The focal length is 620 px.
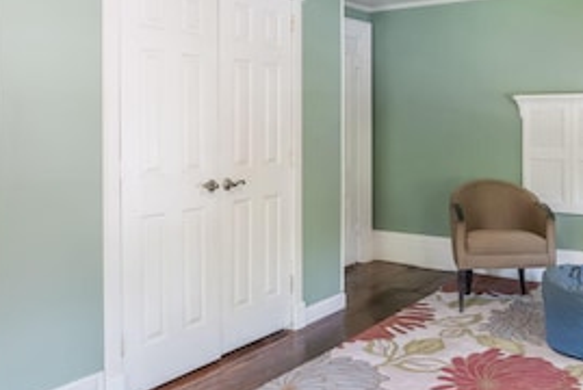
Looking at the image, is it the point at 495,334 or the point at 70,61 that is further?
the point at 495,334

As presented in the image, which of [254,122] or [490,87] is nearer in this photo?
[254,122]

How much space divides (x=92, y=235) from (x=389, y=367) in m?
1.60

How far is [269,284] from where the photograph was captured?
388cm

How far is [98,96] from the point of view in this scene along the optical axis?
112 inches

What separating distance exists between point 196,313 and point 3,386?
100cm

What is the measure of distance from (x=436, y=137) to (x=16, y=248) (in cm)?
354

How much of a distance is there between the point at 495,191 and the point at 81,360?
302cm

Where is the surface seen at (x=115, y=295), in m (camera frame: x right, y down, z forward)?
(-0.77, 0.44, 3.01)

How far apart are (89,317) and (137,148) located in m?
0.78

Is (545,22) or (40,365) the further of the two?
(545,22)

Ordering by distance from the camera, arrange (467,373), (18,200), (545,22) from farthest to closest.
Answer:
1. (545,22)
2. (467,373)
3. (18,200)

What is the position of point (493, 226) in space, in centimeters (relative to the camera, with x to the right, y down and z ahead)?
(153, 23, 455)

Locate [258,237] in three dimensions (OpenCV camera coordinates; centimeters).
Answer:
(-17, 24, 378)

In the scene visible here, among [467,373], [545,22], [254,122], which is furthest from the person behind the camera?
[545,22]

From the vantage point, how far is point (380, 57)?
5453 millimetres

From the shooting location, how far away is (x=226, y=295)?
3598 mm

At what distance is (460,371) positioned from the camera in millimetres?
3149

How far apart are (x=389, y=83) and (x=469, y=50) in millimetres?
807

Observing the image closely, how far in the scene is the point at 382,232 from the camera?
18.4 ft

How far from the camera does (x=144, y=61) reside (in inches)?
119

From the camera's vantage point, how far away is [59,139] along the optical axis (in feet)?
8.94

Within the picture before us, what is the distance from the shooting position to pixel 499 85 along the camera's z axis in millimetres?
4803
